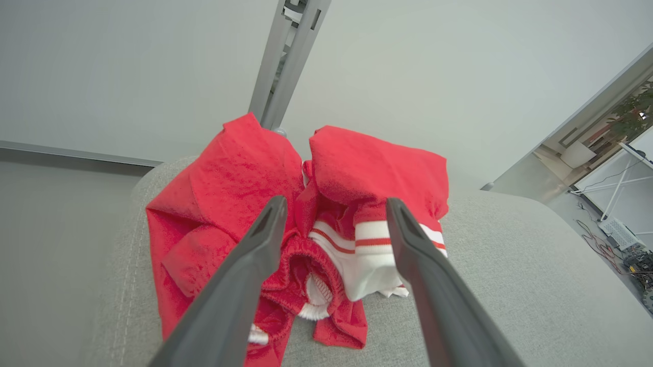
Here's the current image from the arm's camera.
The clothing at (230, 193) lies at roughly 173mm from the camera.
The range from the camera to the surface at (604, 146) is 3243mm.
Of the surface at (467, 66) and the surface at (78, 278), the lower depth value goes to the surface at (78, 278).
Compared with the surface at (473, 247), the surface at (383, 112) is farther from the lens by 276mm.
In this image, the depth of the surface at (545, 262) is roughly 446mm.
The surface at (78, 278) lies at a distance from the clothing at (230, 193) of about 478mm.
